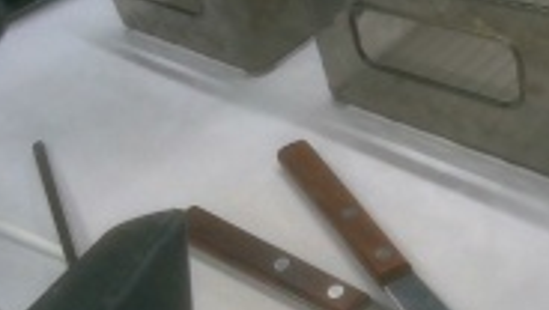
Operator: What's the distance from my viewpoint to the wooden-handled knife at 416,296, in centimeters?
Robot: ~21.7 cm
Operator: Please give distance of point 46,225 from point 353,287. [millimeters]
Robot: ~167 mm
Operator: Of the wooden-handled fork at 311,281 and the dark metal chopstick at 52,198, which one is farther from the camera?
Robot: The dark metal chopstick
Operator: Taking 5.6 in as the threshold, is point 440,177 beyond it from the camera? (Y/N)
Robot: Y
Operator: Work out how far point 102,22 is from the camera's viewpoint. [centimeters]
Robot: ~49.2 cm
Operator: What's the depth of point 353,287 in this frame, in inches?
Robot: ~8.9 in
